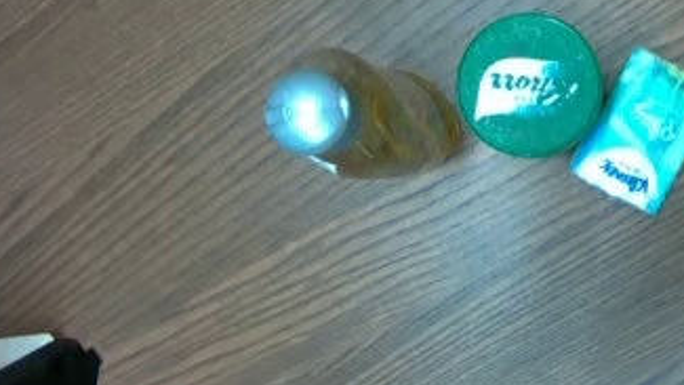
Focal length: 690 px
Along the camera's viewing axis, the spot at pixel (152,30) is 449 millimetres out.
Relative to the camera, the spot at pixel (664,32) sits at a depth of 342 millimetres.
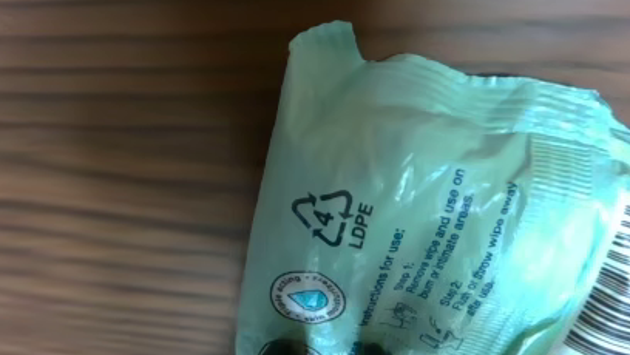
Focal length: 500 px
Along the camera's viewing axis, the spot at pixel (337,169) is 77 millimetres out.
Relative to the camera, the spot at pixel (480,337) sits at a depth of 86 millimetres.
